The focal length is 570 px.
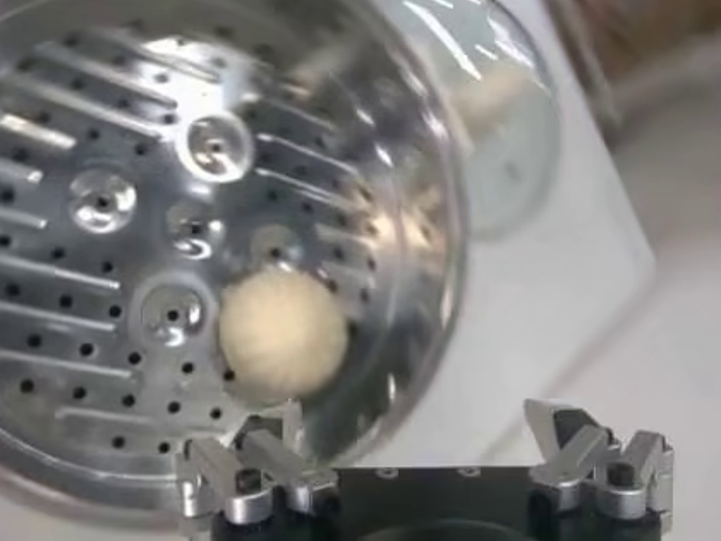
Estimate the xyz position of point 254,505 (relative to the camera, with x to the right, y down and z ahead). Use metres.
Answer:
(-0.026, 0.059, 0.142)

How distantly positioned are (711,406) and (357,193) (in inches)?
15.44

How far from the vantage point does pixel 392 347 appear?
13.64 inches

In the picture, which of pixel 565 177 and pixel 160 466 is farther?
pixel 565 177

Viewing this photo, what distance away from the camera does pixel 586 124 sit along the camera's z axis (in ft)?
2.352

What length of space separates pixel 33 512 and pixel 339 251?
291 mm

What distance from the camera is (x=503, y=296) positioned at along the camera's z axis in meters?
0.631

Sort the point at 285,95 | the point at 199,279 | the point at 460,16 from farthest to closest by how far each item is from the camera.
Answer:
the point at 460,16 > the point at 285,95 > the point at 199,279

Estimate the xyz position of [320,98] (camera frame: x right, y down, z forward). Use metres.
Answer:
(-0.027, -0.115, 0.386)

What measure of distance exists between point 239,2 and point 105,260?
177 millimetres

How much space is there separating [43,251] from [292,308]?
0.133 metres

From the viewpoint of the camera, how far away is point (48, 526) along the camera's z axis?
413mm

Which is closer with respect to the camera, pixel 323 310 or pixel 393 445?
pixel 323 310

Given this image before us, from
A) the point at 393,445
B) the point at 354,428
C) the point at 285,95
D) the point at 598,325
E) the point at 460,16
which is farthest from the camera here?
the point at 598,325

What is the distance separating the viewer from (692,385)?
538mm

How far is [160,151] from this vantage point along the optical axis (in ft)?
1.093

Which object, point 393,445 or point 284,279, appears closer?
point 284,279

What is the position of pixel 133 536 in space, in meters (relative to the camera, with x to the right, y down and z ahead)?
(-0.175, 0.205, 0.437)

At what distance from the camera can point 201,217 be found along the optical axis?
339 mm

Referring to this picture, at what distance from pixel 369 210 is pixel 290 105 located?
0.281 feet

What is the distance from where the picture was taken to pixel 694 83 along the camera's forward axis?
4.544 feet

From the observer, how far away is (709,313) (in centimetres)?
63.0

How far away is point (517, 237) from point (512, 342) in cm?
12.1
